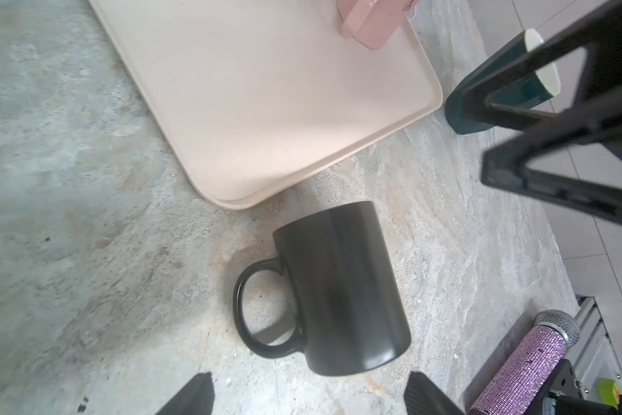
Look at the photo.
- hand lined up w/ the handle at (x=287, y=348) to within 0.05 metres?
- No.
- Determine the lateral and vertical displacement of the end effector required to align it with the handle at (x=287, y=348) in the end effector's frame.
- Left by 0.018 metres / down by 0.068 metres.
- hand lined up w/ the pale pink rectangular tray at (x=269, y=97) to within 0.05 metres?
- No.
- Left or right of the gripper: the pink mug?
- Right.
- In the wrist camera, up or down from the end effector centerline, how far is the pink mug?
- Up by 0.164 metres.
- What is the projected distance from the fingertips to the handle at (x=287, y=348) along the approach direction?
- About 0.071 metres.
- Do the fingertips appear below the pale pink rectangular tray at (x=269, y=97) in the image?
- Yes.
